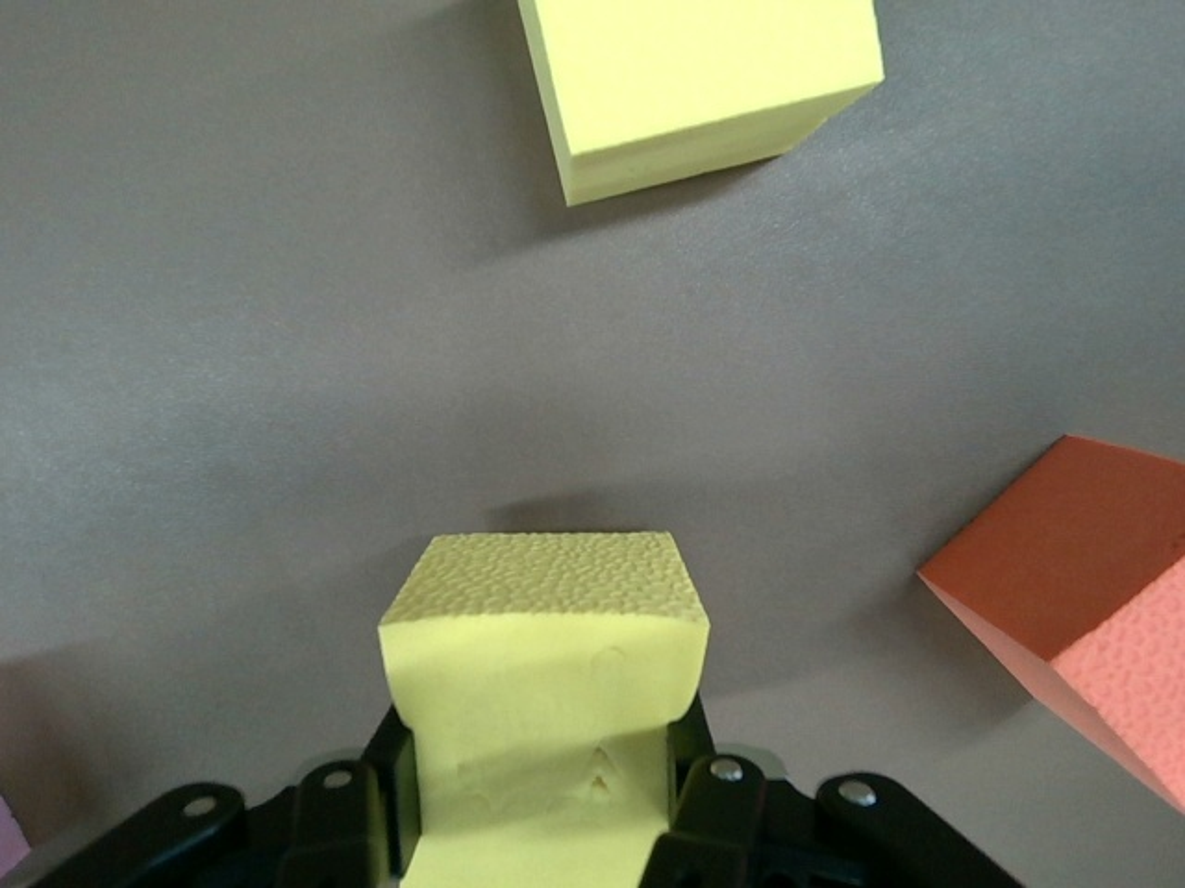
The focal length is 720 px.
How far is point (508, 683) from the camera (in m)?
0.13
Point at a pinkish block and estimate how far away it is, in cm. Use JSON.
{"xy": [1063, 574], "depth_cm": 16.9}
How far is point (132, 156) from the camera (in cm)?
18.6
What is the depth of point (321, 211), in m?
0.19
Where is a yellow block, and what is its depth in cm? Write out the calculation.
Position in the image: (545, 652)
Endpoints: (399, 710), (686, 710)
Apparent size = 686 - 399 = 287 px
Actual size ~ 5.3 cm
Depth = focal length * actual size / apparent size = 720 * 5.3 / 287 = 13.3 cm
